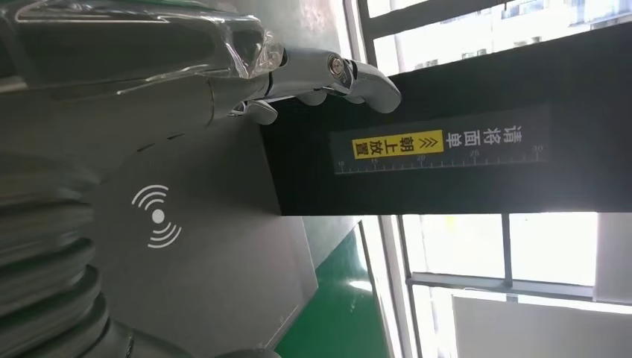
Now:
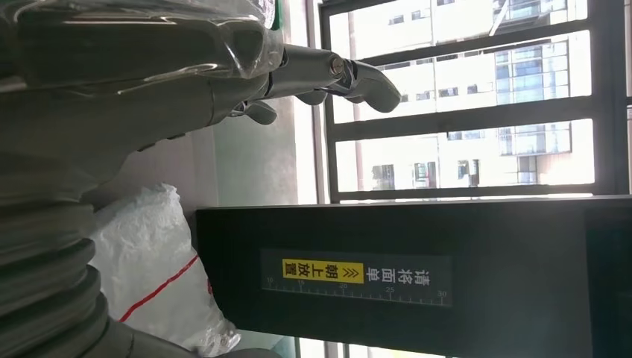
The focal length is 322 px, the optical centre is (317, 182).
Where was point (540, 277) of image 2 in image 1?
out of view
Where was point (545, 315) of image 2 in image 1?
out of view
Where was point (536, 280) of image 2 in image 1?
out of view
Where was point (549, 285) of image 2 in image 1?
out of view
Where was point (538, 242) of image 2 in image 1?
out of view
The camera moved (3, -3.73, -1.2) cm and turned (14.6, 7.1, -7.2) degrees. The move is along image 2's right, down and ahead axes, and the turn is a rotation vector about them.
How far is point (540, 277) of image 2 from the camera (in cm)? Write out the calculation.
Same point in image 1: out of view, so can't triangulate
Depth by eye ≈ 25.3 cm
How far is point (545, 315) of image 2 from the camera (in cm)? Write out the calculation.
Same point in image 1: out of view, so can't triangulate
Depth by eye ≈ 25.2 cm
